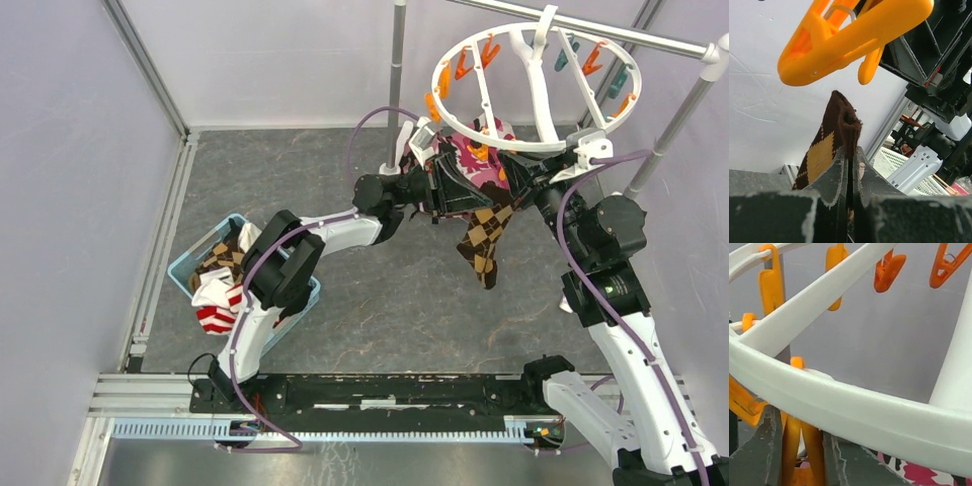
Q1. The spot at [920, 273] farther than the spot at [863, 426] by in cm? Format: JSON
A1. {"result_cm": 51.9}

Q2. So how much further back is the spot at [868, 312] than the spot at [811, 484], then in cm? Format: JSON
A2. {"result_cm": 57.2}

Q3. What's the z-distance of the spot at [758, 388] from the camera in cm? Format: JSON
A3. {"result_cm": 12.5}

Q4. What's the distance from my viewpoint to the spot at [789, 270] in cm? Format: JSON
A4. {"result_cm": 73.4}

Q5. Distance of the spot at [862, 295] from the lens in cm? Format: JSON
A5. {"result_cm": 68.0}

